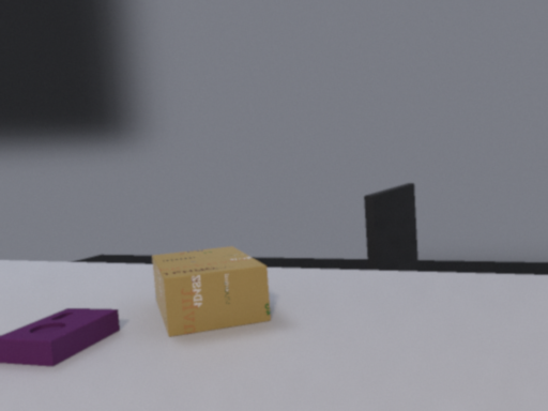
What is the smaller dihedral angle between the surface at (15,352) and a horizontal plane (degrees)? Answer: roughly 90°
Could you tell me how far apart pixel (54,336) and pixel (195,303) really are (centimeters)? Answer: roughly 10.6 centimetres
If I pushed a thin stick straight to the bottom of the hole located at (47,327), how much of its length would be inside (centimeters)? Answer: roughly 0.3 centimetres
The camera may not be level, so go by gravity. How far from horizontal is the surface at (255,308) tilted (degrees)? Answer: roughly 90°
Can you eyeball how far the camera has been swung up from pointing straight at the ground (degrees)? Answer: roughly 86°
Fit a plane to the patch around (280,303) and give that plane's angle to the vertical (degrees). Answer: roughly 90°
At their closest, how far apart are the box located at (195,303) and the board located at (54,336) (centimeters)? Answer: roughly 3.7 centimetres
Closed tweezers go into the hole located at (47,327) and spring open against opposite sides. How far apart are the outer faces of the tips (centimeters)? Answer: roughly 2.6 centimetres
